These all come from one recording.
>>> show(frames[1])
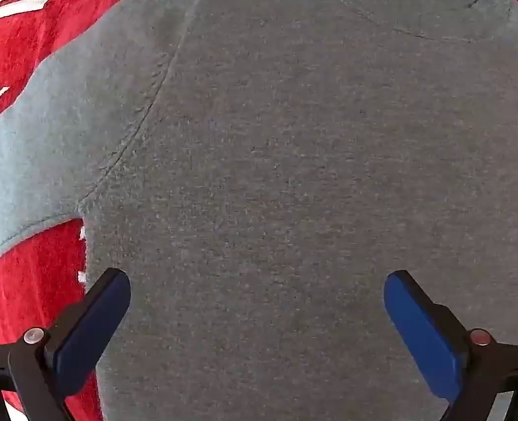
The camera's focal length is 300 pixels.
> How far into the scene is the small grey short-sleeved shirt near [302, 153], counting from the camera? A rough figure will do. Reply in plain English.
About 6 inches from the camera.
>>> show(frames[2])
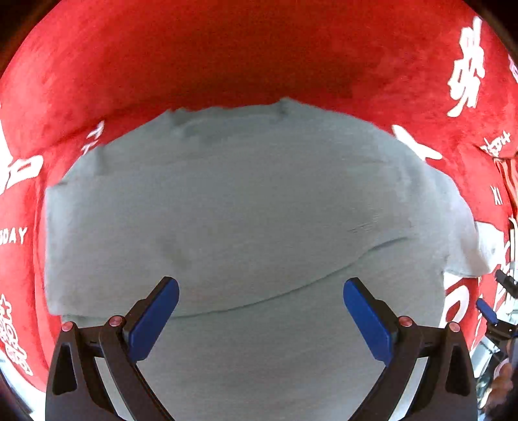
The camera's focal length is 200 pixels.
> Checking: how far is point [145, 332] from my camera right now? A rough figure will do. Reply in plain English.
I'd say 3 inches.
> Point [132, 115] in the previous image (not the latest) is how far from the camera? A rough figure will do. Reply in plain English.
It's roughly 7 inches from the lens.
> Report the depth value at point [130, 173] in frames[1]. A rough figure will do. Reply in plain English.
Depth: 7 inches.
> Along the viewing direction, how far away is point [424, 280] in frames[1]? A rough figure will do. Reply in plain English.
Approximately 6 inches.
